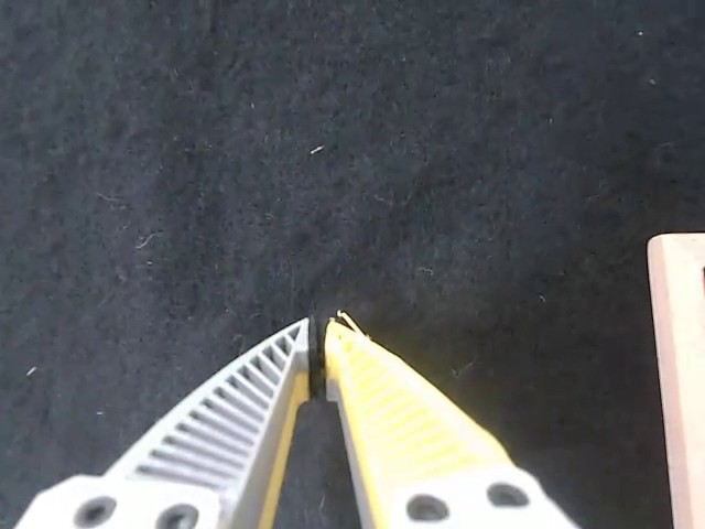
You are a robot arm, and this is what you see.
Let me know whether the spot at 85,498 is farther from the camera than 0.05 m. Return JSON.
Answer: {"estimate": true}
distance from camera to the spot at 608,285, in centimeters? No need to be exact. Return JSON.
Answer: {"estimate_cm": 15}
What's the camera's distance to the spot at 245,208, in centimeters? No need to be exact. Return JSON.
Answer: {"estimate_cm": 16}
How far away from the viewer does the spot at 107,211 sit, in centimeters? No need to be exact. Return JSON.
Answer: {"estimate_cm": 16}
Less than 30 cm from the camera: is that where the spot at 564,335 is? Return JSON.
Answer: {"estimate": true}
